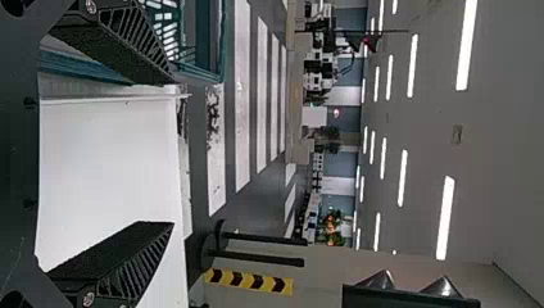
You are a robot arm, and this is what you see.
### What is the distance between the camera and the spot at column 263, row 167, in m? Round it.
About 4.6 m

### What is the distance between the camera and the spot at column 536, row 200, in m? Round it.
About 2.2 m

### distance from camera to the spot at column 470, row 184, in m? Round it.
About 3.2 m

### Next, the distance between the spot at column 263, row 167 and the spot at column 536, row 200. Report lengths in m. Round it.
About 3.3 m

